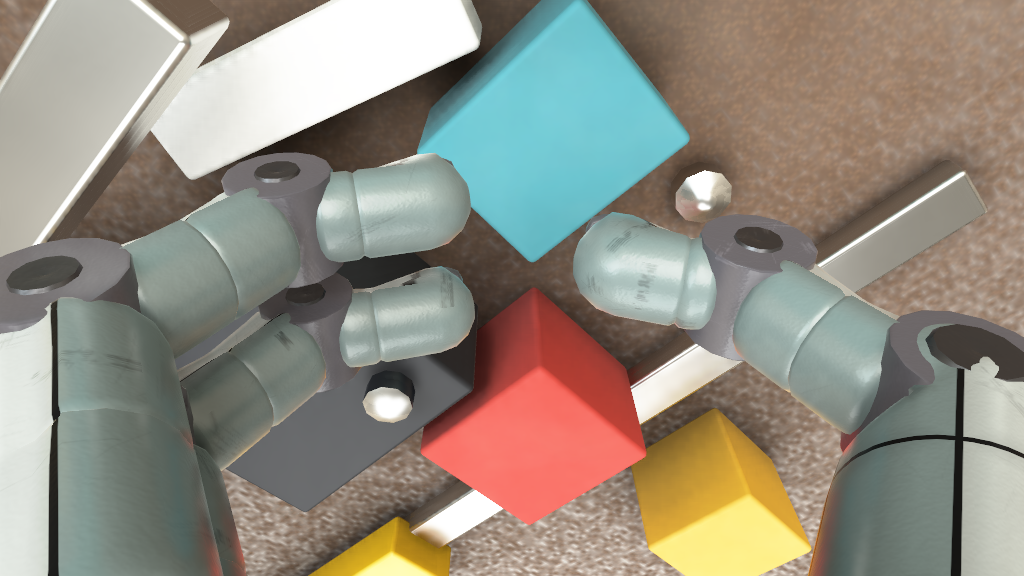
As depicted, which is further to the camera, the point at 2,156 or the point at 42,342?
the point at 2,156

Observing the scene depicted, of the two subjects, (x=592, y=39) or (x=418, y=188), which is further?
(x=592, y=39)

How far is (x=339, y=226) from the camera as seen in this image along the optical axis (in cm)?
9.5

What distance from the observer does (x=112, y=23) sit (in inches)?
4.85

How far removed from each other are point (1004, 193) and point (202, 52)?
26.3 cm

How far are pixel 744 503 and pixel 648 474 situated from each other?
5.0cm

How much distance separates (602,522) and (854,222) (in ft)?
0.640

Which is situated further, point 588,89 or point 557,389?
point 557,389

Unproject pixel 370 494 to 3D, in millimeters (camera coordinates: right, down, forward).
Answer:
(-71, 104, 316)

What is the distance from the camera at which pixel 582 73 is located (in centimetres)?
16.3

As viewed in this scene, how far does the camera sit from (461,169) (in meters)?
0.177

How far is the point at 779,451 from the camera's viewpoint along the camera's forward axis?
30.1cm

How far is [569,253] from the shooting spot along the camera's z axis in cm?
23.9

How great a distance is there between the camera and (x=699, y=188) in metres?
0.213

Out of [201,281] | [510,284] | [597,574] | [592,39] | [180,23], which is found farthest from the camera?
[597,574]

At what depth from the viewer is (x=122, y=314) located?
0.068 meters

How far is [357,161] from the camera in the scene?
218 millimetres

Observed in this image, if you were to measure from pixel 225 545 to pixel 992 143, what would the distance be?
0.848 feet

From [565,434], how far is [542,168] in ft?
0.320

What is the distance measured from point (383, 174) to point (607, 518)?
278mm

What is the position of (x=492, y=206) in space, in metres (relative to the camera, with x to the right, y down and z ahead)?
(-0.006, -0.024, 0.183)

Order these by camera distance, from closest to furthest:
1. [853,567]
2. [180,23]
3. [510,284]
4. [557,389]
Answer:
[853,567] < [180,23] < [557,389] < [510,284]

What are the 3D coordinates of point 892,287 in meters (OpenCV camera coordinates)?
(0.152, 0.000, 0.249)
